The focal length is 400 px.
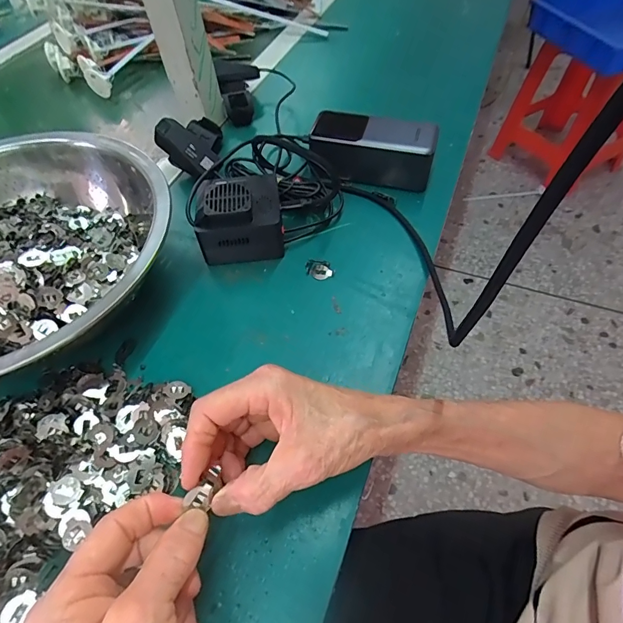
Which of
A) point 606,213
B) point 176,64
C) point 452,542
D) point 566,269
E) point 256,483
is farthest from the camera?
point 606,213

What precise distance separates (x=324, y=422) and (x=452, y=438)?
0.325 ft

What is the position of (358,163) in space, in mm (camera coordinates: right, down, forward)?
(50, -157, 421)

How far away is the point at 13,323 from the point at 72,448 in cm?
10.0

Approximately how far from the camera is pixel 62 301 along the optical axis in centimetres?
30.2

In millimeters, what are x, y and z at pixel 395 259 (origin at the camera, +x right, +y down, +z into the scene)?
(80, -50, 377)

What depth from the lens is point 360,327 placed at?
1.104ft

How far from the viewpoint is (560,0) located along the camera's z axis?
1.33 m

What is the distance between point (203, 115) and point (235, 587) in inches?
18.84

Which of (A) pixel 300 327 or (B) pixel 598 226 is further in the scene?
(B) pixel 598 226

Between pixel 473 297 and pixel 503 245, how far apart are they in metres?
0.28

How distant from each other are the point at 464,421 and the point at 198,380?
7.73 inches

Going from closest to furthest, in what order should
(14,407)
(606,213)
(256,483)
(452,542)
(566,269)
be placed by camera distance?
(256,483), (14,407), (452,542), (566,269), (606,213)

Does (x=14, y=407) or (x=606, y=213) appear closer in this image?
(x=14, y=407)

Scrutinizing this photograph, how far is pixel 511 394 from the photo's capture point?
3.578ft

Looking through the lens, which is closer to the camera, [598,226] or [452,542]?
[452,542]

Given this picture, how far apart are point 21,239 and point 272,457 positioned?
0.28 m

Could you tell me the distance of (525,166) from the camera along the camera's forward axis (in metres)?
1.67

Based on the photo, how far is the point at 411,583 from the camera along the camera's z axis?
0.37m

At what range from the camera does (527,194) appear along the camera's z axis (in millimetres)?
1582

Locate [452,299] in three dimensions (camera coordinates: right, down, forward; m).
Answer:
(0.453, -0.039, 1.278)

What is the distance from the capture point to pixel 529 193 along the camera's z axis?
158.0cm

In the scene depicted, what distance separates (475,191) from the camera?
5.198 ft
